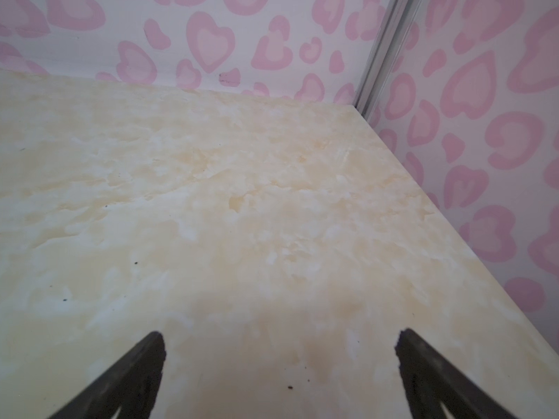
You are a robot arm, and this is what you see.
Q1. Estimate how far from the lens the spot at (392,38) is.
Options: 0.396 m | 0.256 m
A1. 0.396 m

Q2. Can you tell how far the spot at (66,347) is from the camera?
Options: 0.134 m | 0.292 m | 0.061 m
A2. 0.134 m

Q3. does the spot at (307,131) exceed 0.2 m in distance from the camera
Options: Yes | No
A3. Yes

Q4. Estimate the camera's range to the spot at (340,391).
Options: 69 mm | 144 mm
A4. 144 mm

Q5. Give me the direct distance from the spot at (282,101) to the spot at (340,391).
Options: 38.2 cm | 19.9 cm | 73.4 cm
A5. 38.2 cm

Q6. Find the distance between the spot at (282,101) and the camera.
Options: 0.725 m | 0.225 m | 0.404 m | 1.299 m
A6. 0.404 m

